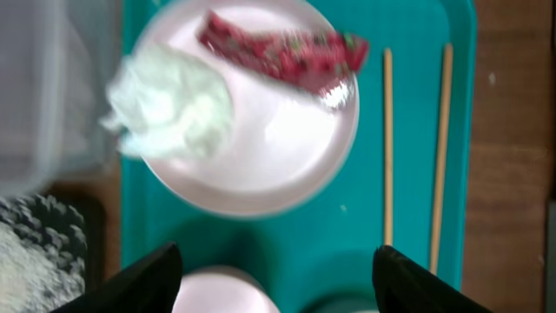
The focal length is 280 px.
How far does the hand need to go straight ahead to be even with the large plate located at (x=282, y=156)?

The large plate located at (x=282, y=156) is 15.4 cm ahead.

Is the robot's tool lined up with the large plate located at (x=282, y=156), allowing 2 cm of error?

Nope

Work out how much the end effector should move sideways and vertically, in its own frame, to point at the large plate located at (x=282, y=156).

Aligning the claw with the large plate located at (x=282, y=156) in the tool frame takes 0.4 cm right and 3.7 cm down.

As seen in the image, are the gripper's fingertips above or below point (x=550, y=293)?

The gripper's fingertips appear above point (x=550, y=293) in the image.

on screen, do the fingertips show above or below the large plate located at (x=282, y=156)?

In the 2D image, the fingertips are below the large plate located at (x=282, y=156).

